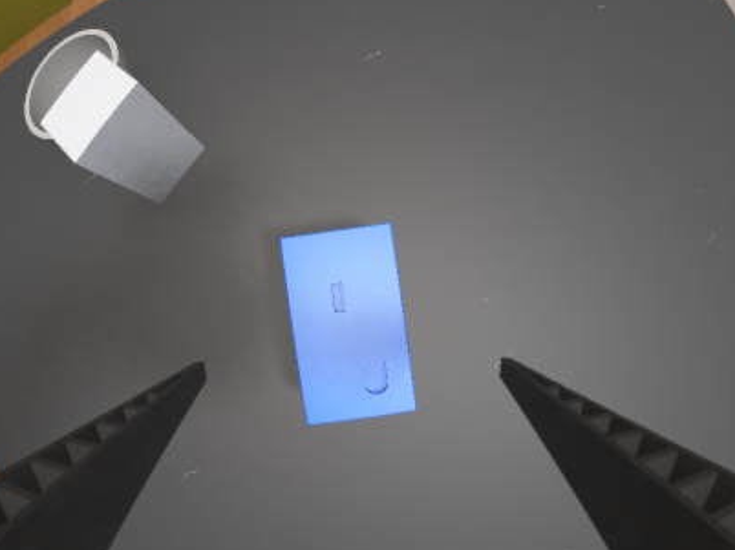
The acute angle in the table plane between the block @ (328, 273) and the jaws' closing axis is 83°.
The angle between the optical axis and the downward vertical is 3°.
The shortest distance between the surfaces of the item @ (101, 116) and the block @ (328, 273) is 7.6 cm.
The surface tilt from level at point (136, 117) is 90°.
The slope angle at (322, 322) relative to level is 0°.
